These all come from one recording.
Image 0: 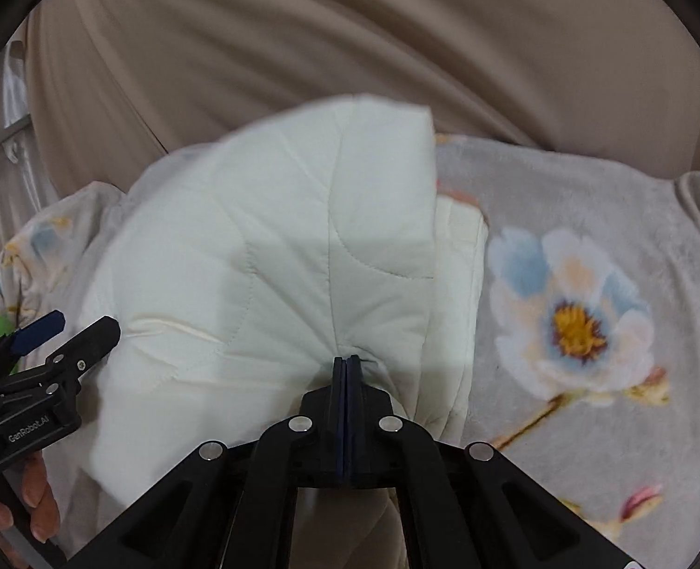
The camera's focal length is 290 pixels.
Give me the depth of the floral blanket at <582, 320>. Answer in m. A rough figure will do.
around 0.16 meters

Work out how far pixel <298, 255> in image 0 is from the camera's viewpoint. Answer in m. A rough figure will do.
around 0.13 meters

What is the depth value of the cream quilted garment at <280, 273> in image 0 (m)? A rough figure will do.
around 0.13 meters

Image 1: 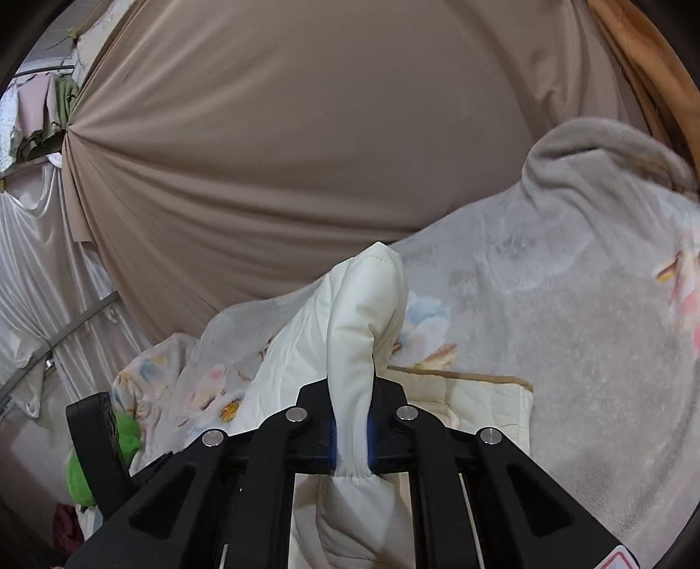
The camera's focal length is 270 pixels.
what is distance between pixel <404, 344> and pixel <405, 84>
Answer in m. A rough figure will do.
around 0.43 meters

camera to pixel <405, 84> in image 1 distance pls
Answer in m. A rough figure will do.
around 0.36 meters

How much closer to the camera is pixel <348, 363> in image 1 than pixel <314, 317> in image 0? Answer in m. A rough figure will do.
0.03 meters

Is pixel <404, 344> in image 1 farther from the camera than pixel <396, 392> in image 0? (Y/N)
Y

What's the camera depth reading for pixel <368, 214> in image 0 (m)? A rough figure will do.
around 0.13 meters

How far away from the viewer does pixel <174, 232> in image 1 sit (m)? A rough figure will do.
around 0.63 meters

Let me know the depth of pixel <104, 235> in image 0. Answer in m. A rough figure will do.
around 0.38 meters

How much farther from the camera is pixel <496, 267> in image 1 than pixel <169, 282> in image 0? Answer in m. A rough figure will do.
0.19 meters

